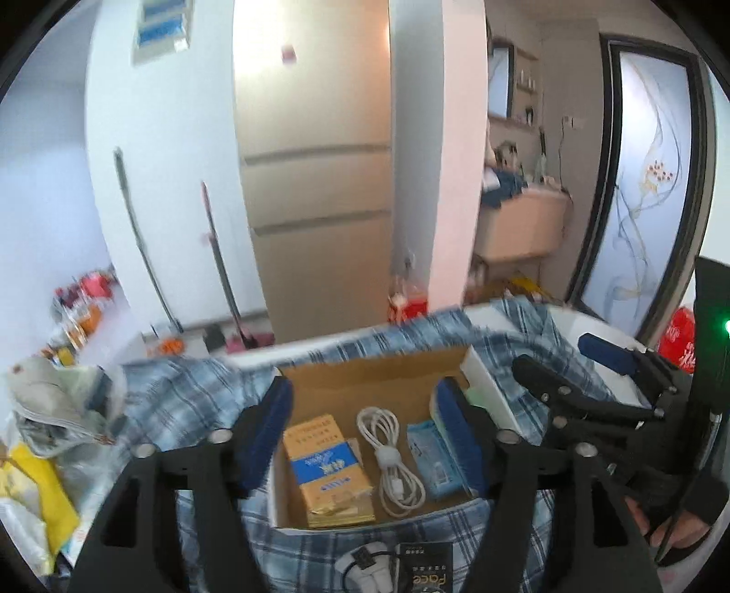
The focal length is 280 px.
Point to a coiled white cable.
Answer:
(390, 452)

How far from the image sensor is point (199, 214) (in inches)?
46.87

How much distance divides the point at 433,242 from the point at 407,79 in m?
0.848

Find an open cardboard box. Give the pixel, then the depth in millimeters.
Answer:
(379, 388), 330 millimeters

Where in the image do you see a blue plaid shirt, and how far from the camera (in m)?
(192, 392), 0.298 m

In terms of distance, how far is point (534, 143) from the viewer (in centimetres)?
148.1

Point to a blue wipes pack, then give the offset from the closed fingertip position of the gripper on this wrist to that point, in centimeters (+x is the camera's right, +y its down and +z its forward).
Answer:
(434, 456), offset (6.5, 10.4, 9.9)

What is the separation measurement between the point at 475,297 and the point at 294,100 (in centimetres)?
159.9

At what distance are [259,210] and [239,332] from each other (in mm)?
666

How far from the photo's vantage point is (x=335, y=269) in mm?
1058

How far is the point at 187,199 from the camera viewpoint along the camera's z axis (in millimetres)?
1124

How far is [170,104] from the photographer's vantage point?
81.6 cm

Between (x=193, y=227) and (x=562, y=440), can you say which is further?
(x=193, y=227)

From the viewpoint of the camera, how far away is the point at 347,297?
45.33 inches

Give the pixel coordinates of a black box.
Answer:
(424,570)

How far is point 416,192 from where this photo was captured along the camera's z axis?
1.272 metres

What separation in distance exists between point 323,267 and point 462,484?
91.8 centimetres

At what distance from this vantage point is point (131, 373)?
0.277 meters

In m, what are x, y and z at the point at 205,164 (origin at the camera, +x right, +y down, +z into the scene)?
(-0.770, -0.691, 1.069)

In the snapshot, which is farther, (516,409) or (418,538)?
(516,409)

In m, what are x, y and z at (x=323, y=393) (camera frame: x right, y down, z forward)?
(-0.049, 0.103, 0.321)

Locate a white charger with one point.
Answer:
(365, 561)

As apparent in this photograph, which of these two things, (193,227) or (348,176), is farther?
(193,227)
